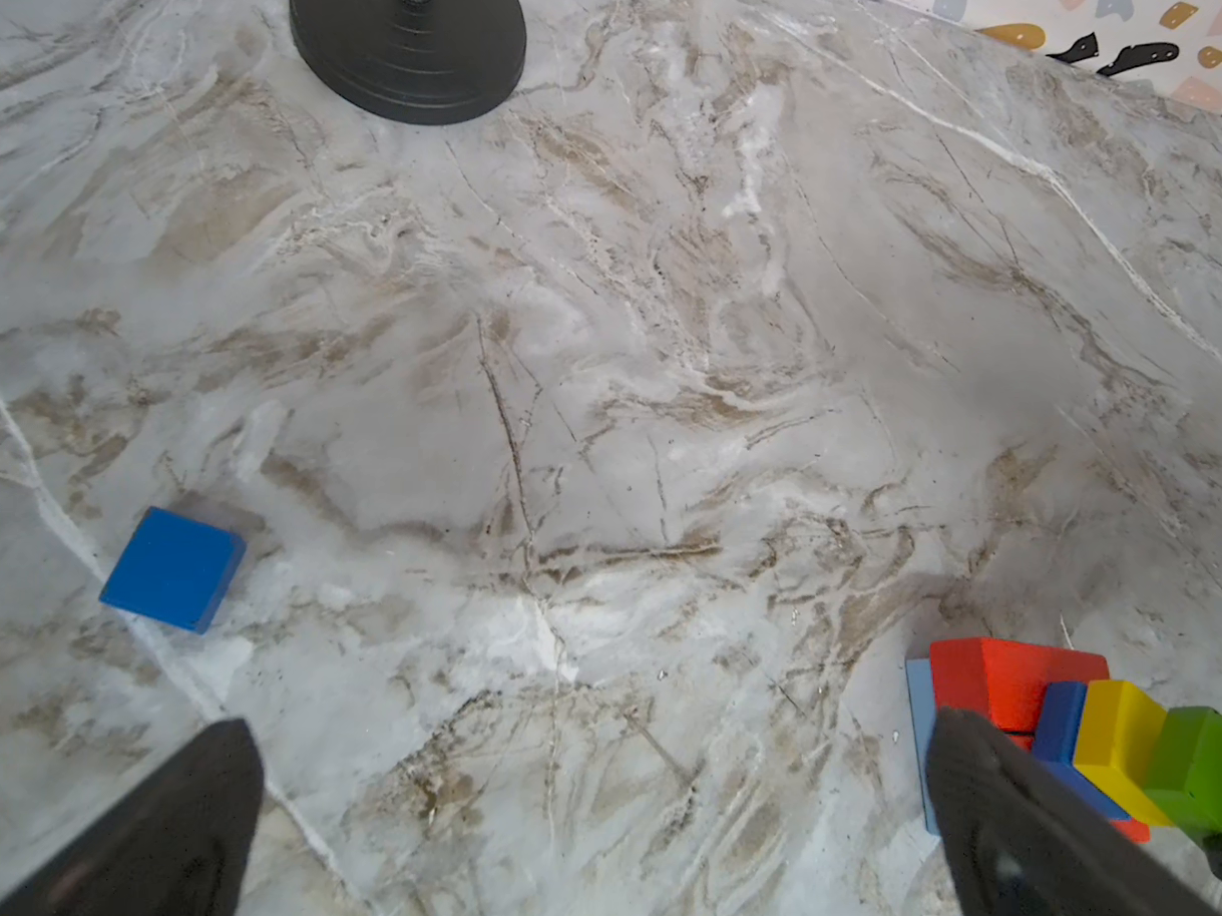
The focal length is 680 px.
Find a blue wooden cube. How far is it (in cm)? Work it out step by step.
Pixel: (172, 568)
Edges: (123, 553), (227, 588)
Size in pixels = √((227 - 123)² + (588 - 553)²) = 110 px
Real size ≈ 3.4 cm
Depth = focal length · real size / size in pixels = 680 · 3.4 / 110 = 21.0 cm
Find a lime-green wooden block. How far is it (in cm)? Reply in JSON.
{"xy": [1210, 769], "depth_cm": 20.0}
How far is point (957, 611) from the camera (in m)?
0.310
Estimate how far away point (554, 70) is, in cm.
36.6
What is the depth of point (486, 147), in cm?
33.3
